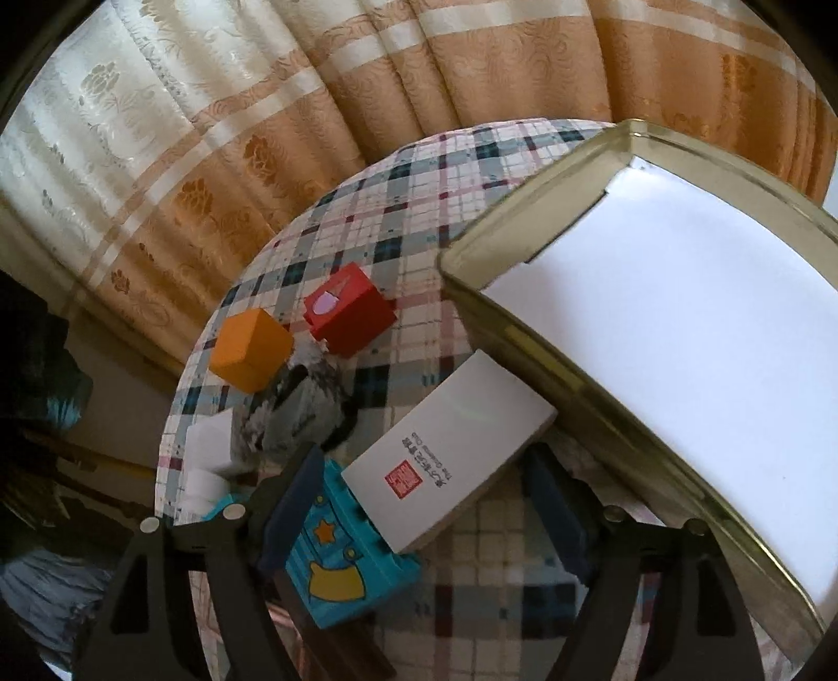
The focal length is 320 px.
Between the white carton @ (434, 462) and the red cube @ (347, 310), the object deeper in the scene is the red cube.
The estimated width of the red cube @ (347, 310) is 4.2 cm.
The orange cube @ (251, 346) sits 17.1 cm from the camera.
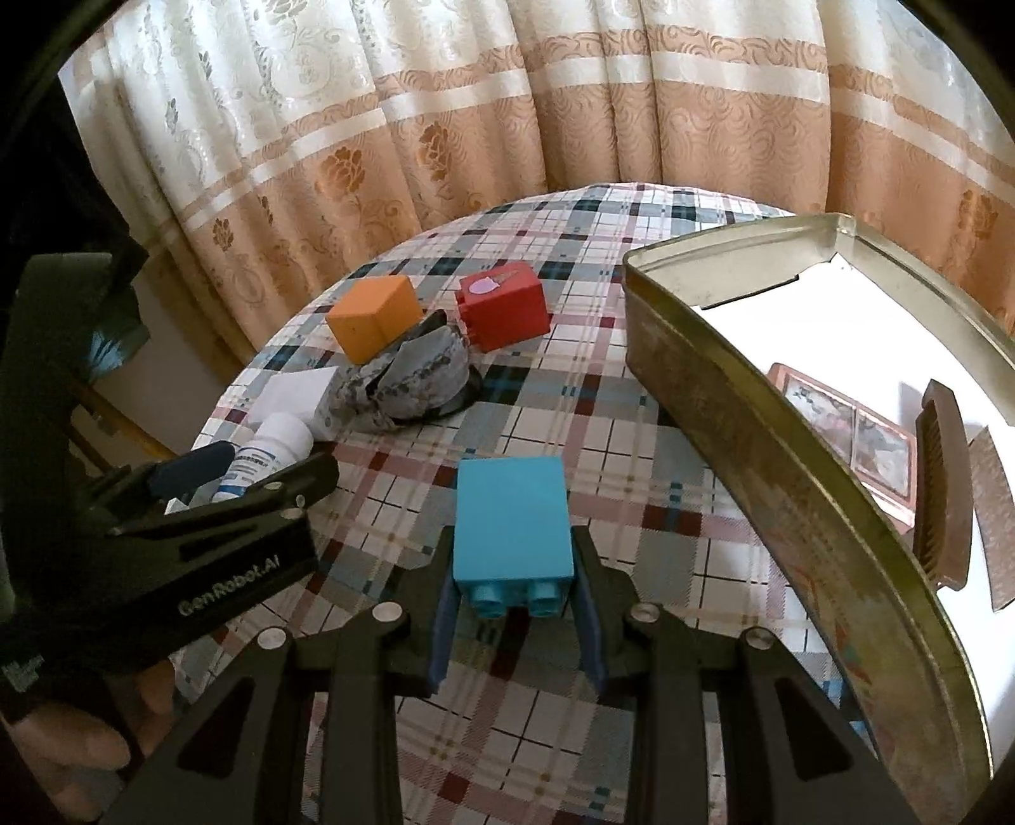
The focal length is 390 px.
The estimated width of the red block is 4.3 cm.
The red block sits 18.4 cm from the camera.
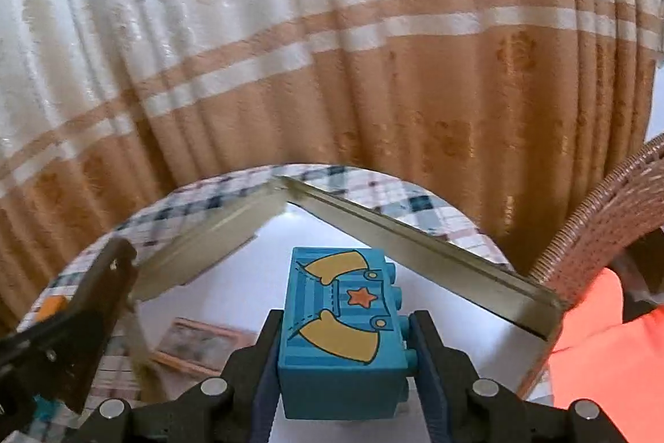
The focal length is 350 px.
The estimated width of the printed blue brick @ (344, 360) is 3.7 cm.
The printed blue brick @ (344, 360) sits 9.6 cm from the camera.
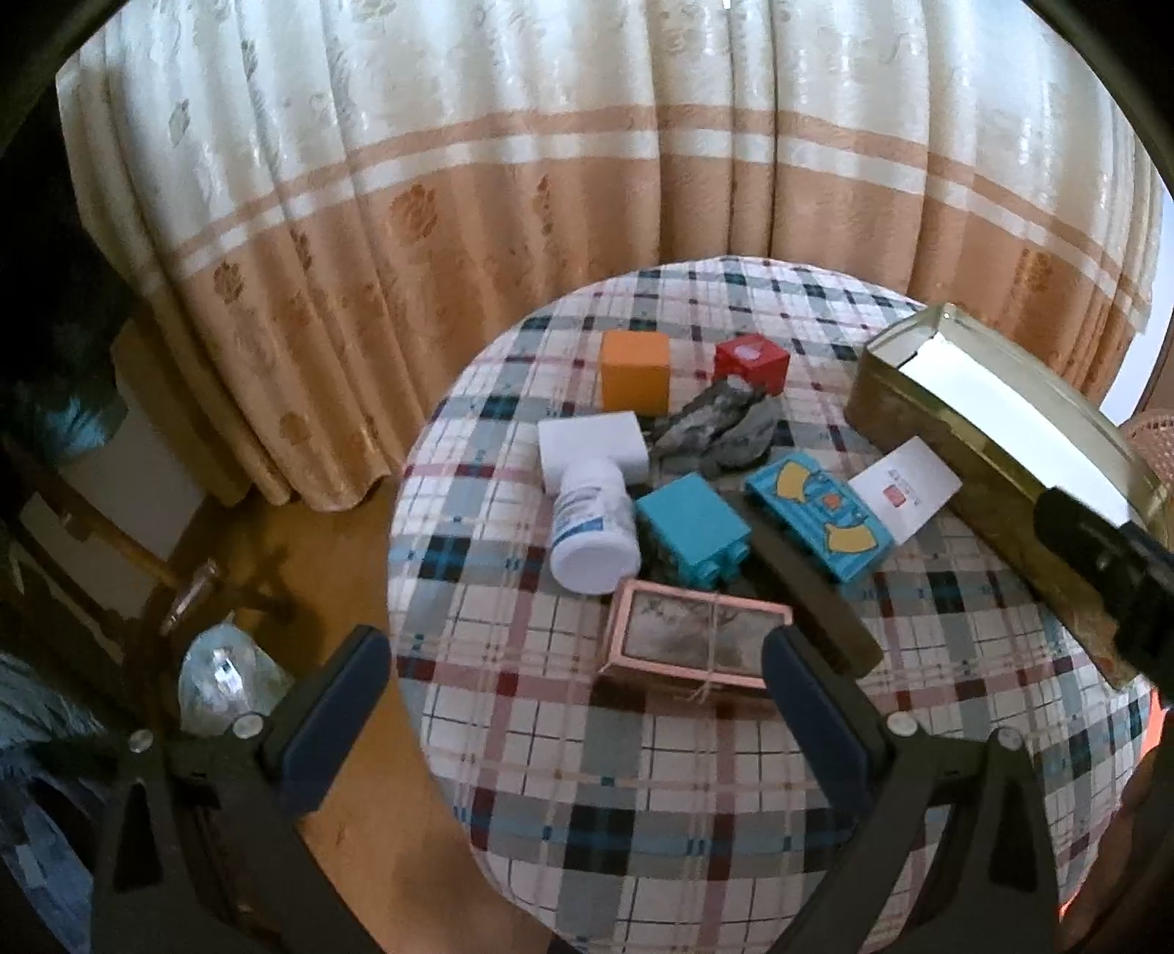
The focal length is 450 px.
The estimated width of the white bottle @ (593, 534) is 3.3 cm.
The orange cube @ (633, 359) sits 24.0 cm from the camera.
